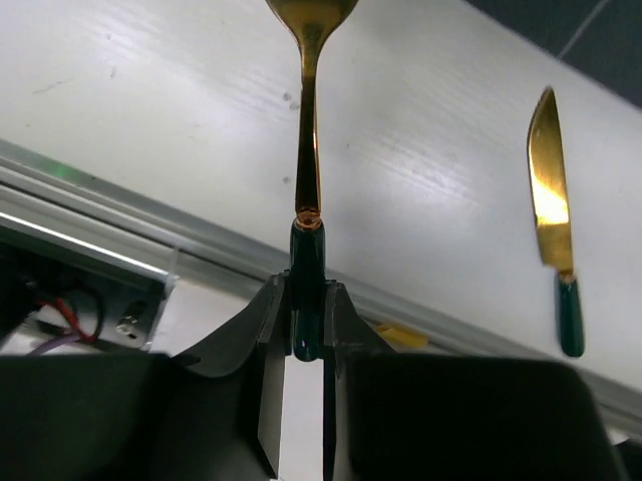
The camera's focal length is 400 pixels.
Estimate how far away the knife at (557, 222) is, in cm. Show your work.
Real size: about 1.7 cm
Edge pixels: (536, 225), (569, 221)
Size in the image = sqrt((569 - 536)^2 + (225 - 221)^2) = 33 px
Distance from the camera = focal length * real size / size in the image = 400 * 1.7 / 33 = 20.6 cm
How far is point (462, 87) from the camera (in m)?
0.166
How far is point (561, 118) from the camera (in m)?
0.173
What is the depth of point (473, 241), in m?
0.221
